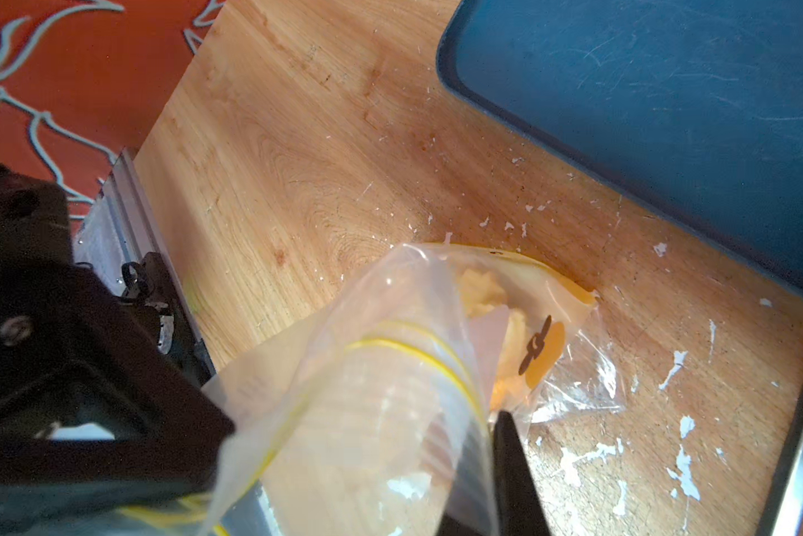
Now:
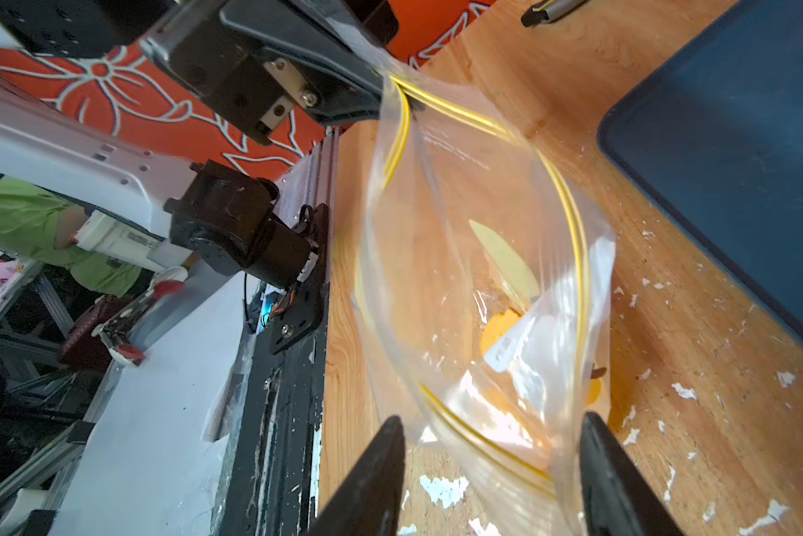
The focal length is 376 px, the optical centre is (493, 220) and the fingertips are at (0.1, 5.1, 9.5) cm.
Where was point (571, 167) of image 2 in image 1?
[423, 114]
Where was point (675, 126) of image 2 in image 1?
[510, 40]
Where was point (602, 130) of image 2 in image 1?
[440, 64]
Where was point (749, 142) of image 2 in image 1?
[578, 39]
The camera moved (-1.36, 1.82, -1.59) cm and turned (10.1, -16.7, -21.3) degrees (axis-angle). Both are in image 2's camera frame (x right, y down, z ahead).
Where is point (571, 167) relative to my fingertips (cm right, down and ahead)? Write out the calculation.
Same point in image 1: (423, 114)
Lens distortion: small, but non-square pixels can throw off triangulation
Estimated depth ~ 32.1 cm
Right of the camera ~ 6.7 cm
Down from the camera ~ -4.2 cm
From the fingertips = (right, down, depth) - fingertips = (6.7, -4.2, 32.1) - (0.1, 5.1, 9.5) = (6.6, -9.3, 22.6) cm
Is that point where the fingertips would close? no
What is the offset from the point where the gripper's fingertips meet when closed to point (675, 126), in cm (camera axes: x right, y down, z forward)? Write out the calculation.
Same point in image 1: (510, 40)
Lens distortion: small, but non-square pixels can throw off triangulation
Estimated depth ~ 28.0 cm
Right of the camera ~ 13.6 cm
Down from the camera ~ -6.5 cm
From the fingertips = (right, down, depth) - fingertips = (13.6, -6.5, 28.0) - (0.1, 5.1, 9.5) = (13.5, -11.6, 18.5) cm
Is that point where the fingertips would close? no
